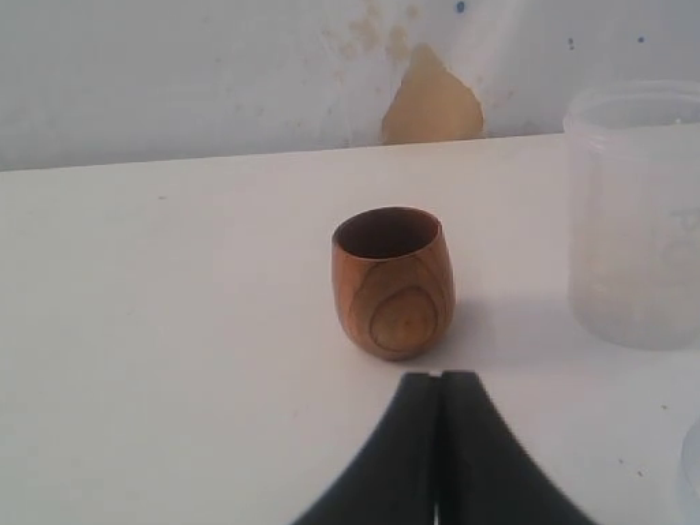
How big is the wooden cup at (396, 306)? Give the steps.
Actual size ≈ 9.7 cm
Opposite edges: (382, 209), (404, 359)
Size in pixels = √((404 − 382)² + (359 − 209)²) = 152 px
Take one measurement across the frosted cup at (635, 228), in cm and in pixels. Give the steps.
Actual size ≈ 16.6 cm
Opposite edges: (613, 341), (665, 82)
Size in pixels = √((665 − 613)² + (341 − 82)²) = 264 px
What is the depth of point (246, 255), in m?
0.561
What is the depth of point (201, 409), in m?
0.399
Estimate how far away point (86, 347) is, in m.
0.461
